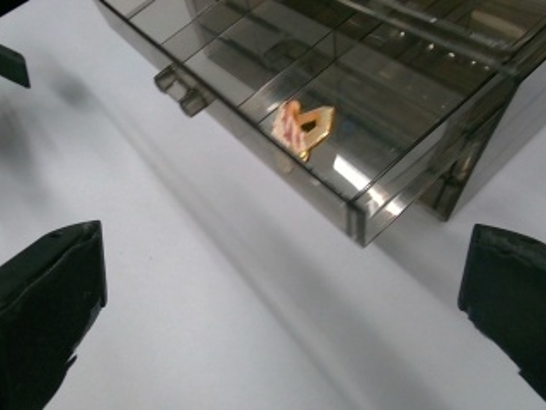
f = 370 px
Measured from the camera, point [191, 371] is 20cm away.
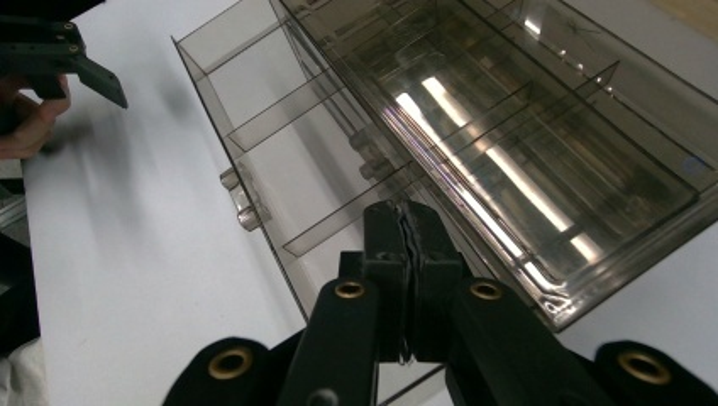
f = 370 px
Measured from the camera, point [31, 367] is 39cm away.
